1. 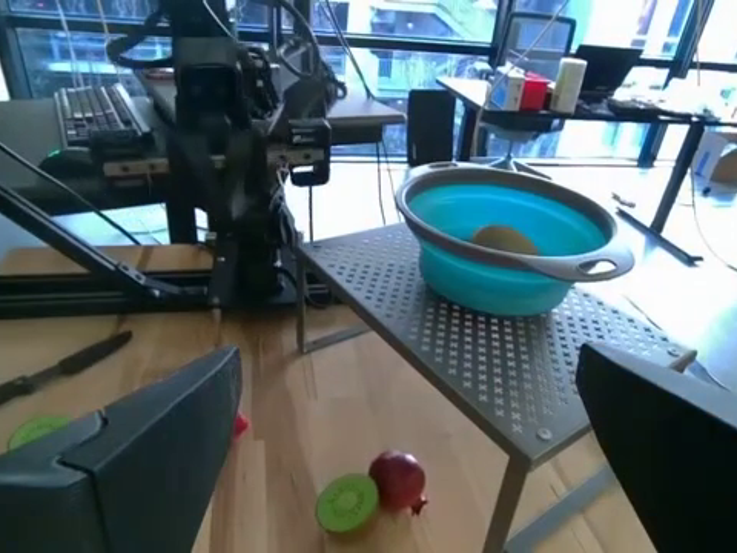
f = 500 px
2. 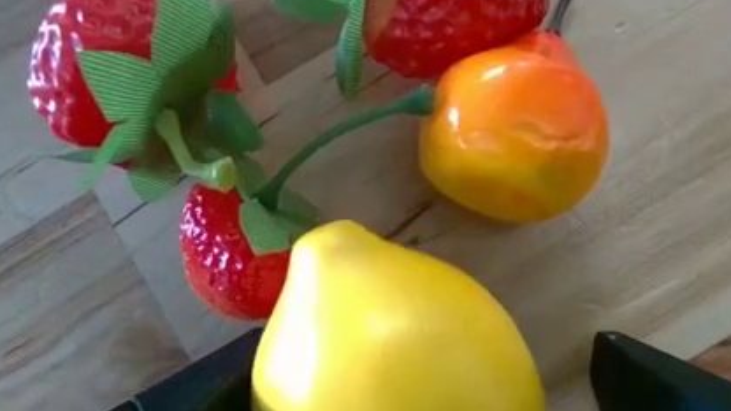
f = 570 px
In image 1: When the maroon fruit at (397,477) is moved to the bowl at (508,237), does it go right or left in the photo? right
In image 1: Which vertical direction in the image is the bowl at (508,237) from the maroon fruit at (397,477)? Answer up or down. up
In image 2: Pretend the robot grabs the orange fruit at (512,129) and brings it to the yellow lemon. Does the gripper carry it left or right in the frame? left
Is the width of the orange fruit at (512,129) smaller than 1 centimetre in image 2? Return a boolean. False
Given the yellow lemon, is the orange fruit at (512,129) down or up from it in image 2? up
